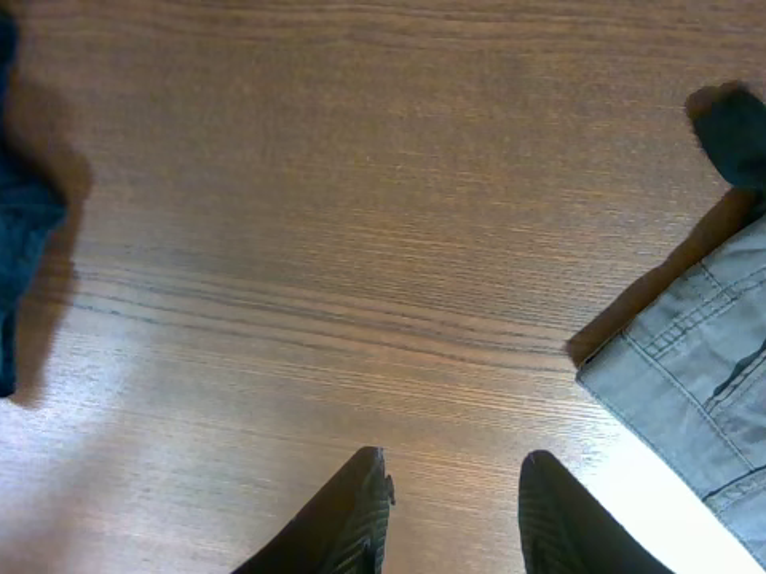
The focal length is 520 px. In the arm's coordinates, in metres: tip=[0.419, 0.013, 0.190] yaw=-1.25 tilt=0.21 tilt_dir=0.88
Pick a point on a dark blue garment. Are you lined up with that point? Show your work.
Dark blue garment: pixel (3, 206)
Going straight down, the gripper lands at: (494, 259)
Error right in the picture ≈ -0.277 m
Error up in the picture ≈ 0.028 m
Picture right, in the arm's axes = (cos(yaw), sin(yaw)) = (cos(-1.25), sin(-1.25)) = (0.315, -0.949)
Picture up, in the arm's axes = (-sin(yaw), cos(yaw)) = (0.949, 0.315)
Move = error right · picture right + error up · picture up = -0.277 · (0.315, -0.949) + 0.028 · (0.949, 0.315) = (-0.061, 0.272) m
Target = tip + move = (0.419, 0.013) + (-0.061, 0.272) = (0.358, 0.285) m
Length of the move = √((-0.061)² + 0.272²) = 0.279 m
Lined up (within 0.02 m)? 0.279 ≥ 0.02, so no
